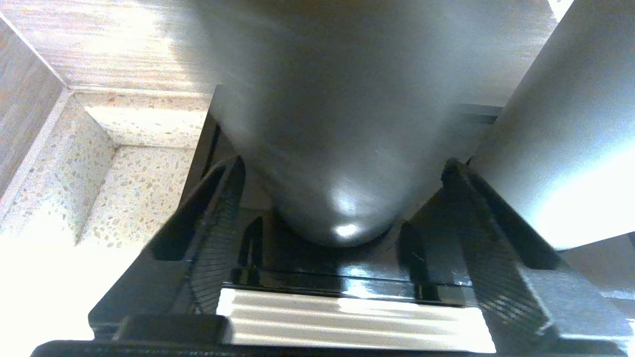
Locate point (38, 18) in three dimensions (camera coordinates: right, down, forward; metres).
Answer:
(-0.150, -0.089, 0.170)

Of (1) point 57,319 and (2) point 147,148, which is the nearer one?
(1) point 57,319

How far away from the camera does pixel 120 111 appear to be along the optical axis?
207 mm

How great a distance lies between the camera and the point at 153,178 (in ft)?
0.74

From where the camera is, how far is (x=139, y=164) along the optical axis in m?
0.23

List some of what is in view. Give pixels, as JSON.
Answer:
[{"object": "black cup", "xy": [328, 123]}]

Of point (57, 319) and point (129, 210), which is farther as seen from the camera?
point (129, 210)

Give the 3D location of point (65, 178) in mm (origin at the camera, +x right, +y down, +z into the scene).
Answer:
(-152, -3, 190)

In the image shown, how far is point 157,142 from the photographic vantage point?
0.770ft

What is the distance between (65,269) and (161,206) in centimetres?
6.4

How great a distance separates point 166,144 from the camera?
23.8 centimetres

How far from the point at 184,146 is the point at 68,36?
9.3 centimetres

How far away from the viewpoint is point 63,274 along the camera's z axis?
0.616ft

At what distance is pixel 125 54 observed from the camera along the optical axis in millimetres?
200

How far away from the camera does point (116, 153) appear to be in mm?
233

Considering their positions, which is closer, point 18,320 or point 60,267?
point 18,320

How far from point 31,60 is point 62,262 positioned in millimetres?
118

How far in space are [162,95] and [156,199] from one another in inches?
2.81
